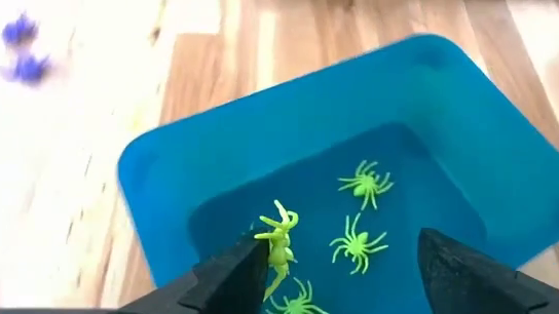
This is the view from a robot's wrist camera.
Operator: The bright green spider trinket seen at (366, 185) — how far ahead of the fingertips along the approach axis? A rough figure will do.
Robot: About 4 in.
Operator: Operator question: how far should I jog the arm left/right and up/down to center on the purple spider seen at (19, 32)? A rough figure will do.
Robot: Left 9 in, up 3 in.
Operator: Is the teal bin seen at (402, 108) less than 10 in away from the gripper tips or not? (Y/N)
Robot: Y.
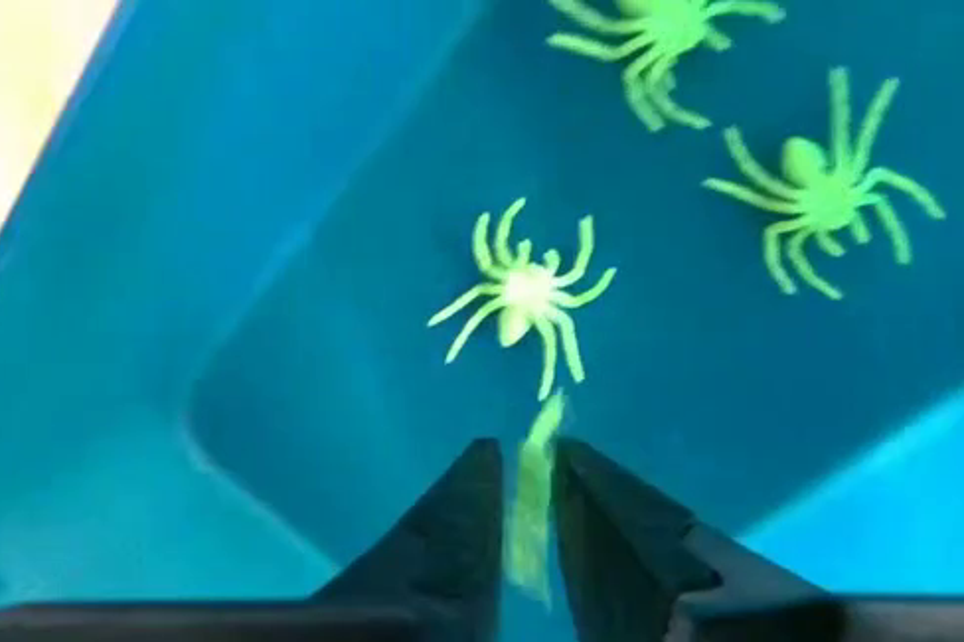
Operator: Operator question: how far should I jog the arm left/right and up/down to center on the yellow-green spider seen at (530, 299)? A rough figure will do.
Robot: Left 0 in, up 1 in.
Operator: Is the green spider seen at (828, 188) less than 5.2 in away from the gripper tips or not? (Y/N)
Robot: Y.
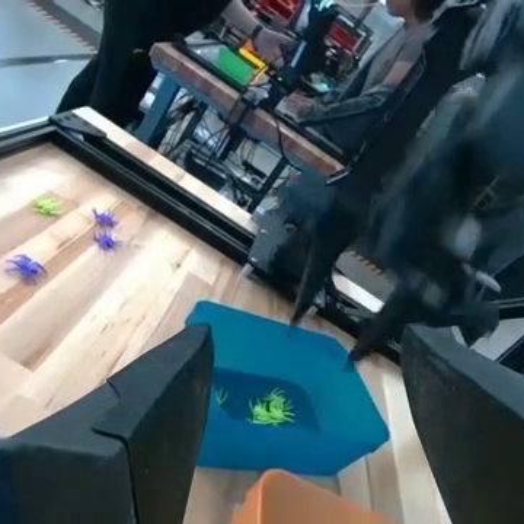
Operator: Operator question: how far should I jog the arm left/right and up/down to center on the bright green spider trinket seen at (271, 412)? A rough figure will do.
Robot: Left 0 in, down 9 in.
